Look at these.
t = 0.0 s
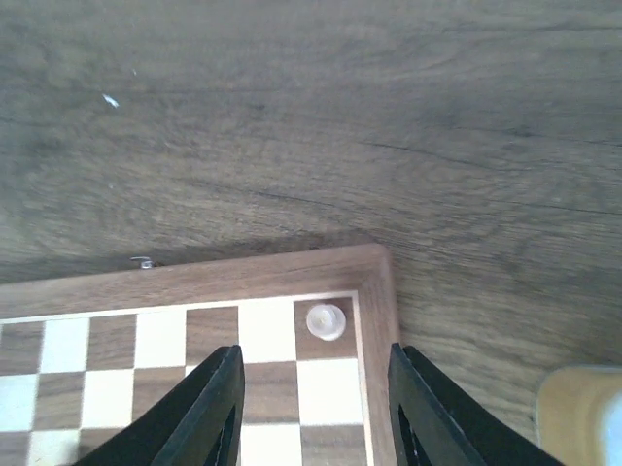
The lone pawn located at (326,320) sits 163 millimetres from the camera.
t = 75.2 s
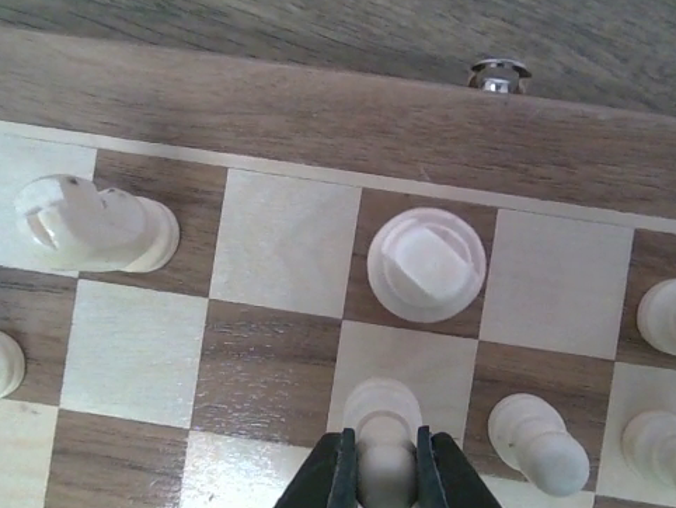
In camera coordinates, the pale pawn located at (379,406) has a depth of 103 millimetres.
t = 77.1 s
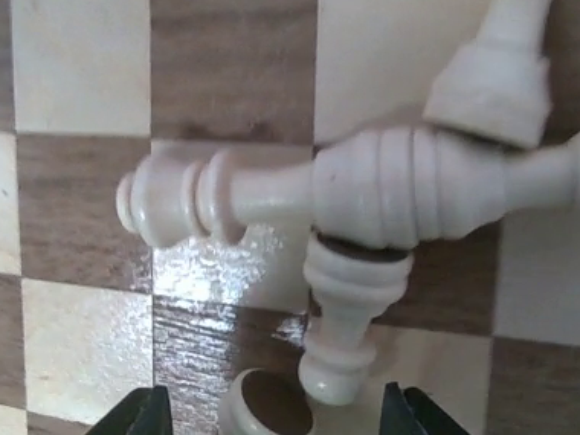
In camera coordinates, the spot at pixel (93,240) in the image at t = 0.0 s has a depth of 262 millimetres.
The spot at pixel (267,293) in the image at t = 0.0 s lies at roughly 204 millimetres from the camera.
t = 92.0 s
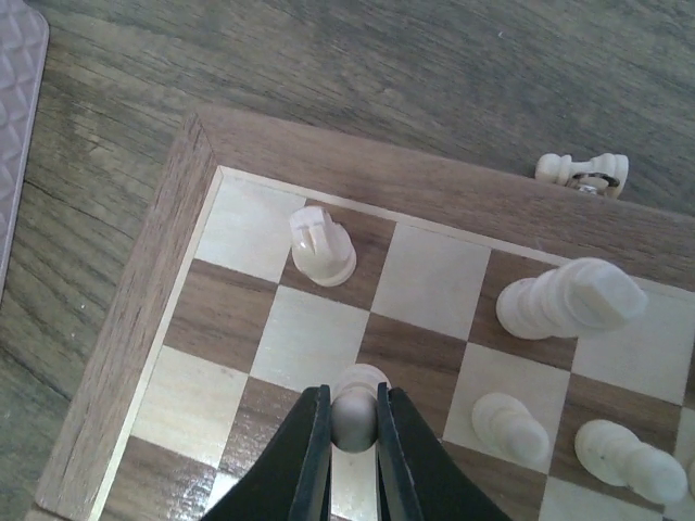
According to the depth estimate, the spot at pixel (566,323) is 87 millimetres from the camera.
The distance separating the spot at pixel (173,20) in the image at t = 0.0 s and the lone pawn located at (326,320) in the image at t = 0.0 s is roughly 274 millimetres.
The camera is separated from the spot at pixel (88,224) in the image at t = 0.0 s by 266 millimetres.
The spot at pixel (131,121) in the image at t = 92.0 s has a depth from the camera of 181 millimetres.
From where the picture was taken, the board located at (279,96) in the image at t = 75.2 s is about 125 millimetres away.
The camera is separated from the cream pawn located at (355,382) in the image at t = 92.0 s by 112 millimetres.
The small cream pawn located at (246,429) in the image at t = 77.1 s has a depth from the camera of 97 millimetres.
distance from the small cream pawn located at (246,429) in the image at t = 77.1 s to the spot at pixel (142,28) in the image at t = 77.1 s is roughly 72 millimetres
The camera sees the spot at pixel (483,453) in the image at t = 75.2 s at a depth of 118 millimetres.
